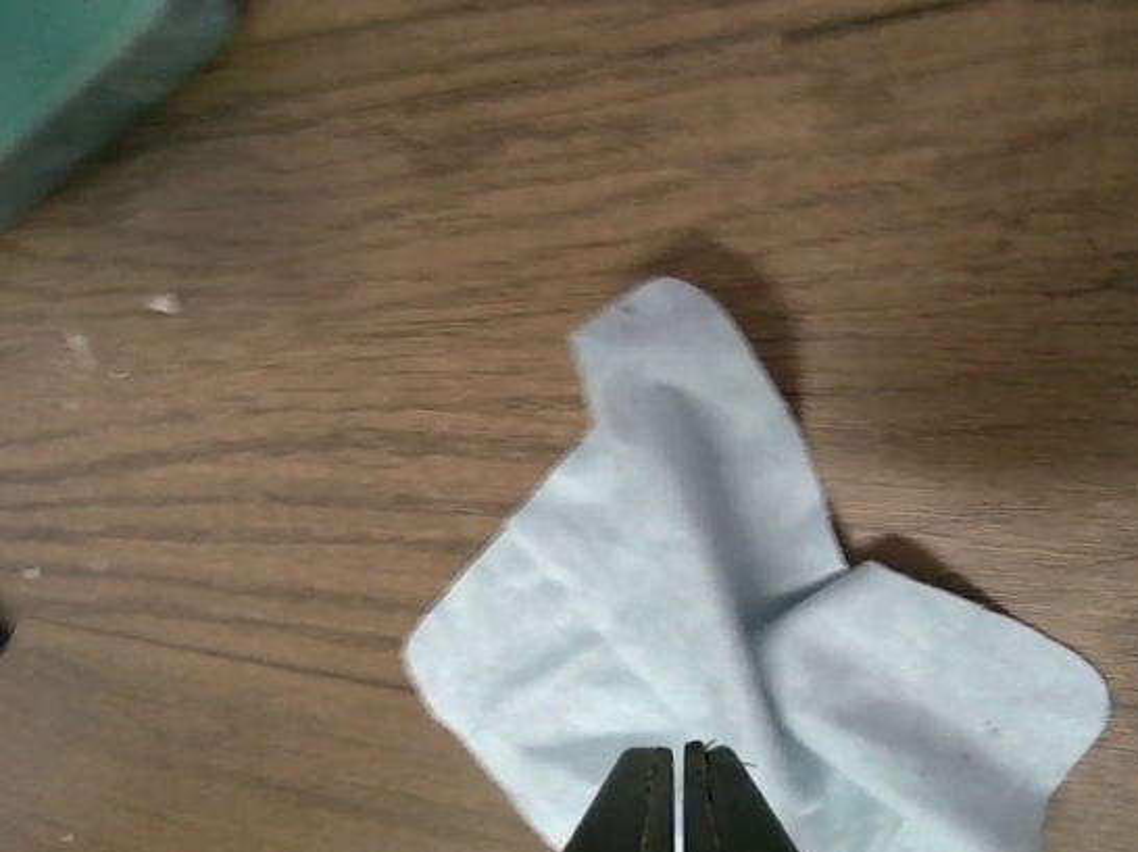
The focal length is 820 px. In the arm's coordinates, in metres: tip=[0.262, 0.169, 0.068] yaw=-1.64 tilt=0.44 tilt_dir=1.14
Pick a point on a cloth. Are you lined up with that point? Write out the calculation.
Cloth: at (670, 598)
Going straight down, the gripper lands at: (796, 622)
Gap right in the picture ≈ -0.021 m
Gap up in the picture ≈ 0.003 m
Picture right, in the arm's axes = (cos(yaw), sin(yaw)) = (cos(-1.64), sin(-1.64)) = (-0.069, -0.998)
Picture up, in the arm's axes = (-sin(yaw), cos(yaw)) = (0.998, -0.069)
Move = gap right × picture right + gap up × picture up = -0.021 × (-0.069, -0.998) + 0.003 × (0.998, -0.069) = (0.004, 0.021) m
Goal = tip + move = (0.262, 0.169) + (0.004, 0.021) = (0.266, 0.190) m
Length of the move = √(0.004² + 0.021²) = 0.021 m
Lined up (within 0.02 m)? 0.021 ≥ 0.02, so no
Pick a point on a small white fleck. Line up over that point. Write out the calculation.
Small white fleck: at (163, 303)
Going straight down, the gripper lands at: (796, 622)
Gap right in the picture ≈ -0.154 m
Gap up in the picture ≈ 0.050 m
Picture right, in the arm's axes = (cos(yaw), sin(yaw)) = (cos(-1.64), sin(-1.64)) = (-0.069, -0.998)
Picture up, in the arm's axes = (-sin(yaw), cos(yaw)) = (0.998, -0.069)
Move = gap right × picture right + gap up × picture up = -0.154 × (-0.069, -0.998) + 0.050 × (0.998, -0.069) = (0.061, 0.150) m
Goal = tip + move = (0.262, 0.169) + (0.061, 0.150) = (0.323, 0.319) m
Length of the move = √(0.061² + 0.150²) = 0.162 m
Lined up before moving (within 0.02 m)? 0.162 ≥ 0.02, so no
